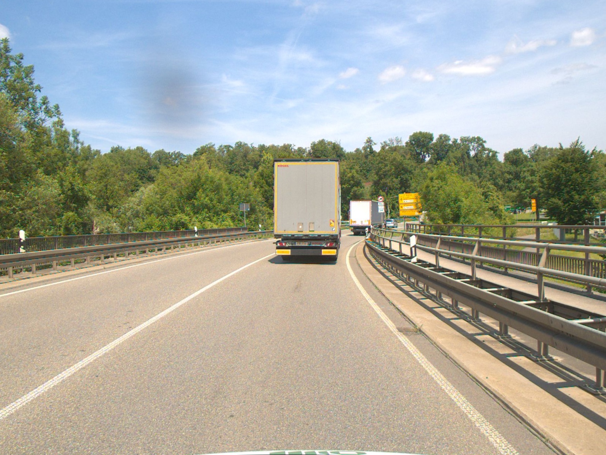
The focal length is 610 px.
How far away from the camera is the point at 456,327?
8992mm

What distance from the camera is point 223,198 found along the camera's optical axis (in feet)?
186

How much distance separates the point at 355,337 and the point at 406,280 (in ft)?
23.9

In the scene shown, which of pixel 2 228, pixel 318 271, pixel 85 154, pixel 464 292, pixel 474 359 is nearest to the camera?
pixel 474 359

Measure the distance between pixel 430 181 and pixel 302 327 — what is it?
4887 centimetres

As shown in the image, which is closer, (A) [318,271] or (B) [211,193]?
(A) [318,271]

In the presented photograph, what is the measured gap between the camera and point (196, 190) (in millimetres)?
57093

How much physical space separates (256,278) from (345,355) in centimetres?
1019

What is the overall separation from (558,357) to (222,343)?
13.2 ft

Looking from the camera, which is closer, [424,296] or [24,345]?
[24,345]

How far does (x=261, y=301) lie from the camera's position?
12.3m

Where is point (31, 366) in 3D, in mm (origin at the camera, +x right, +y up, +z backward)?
(-2969, -1442, -6607)

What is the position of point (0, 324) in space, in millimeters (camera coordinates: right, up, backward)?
(-4581, -1394, -9130)

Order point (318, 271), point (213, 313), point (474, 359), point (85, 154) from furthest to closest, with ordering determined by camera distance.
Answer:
point (85, 154), point (318, 271), point (213, 313), point (474, 359)

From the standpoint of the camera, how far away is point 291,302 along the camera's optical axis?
1231cm

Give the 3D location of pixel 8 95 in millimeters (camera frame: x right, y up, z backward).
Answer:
(-13686, 5837, -27960)

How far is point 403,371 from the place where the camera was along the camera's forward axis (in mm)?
6672

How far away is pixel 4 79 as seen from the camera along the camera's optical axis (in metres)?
28.3

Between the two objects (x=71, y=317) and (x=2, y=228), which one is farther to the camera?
(x=2, y=228)

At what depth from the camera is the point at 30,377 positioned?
6086 millimetres

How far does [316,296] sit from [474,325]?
4.88 m

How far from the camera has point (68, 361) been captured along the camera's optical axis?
22.0 feet

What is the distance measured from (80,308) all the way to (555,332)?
8365mm
